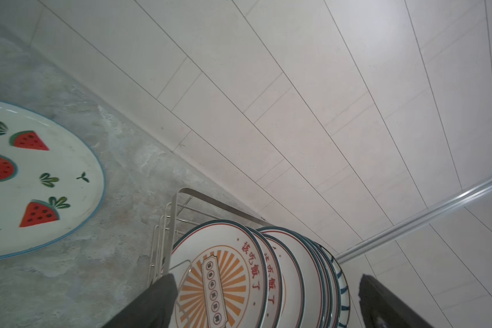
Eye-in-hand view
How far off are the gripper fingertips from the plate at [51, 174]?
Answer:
roughly 35.0 cm
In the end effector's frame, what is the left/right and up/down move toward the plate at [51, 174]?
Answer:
29.6 cm left / 3.2 cm down
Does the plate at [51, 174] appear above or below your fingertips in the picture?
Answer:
above
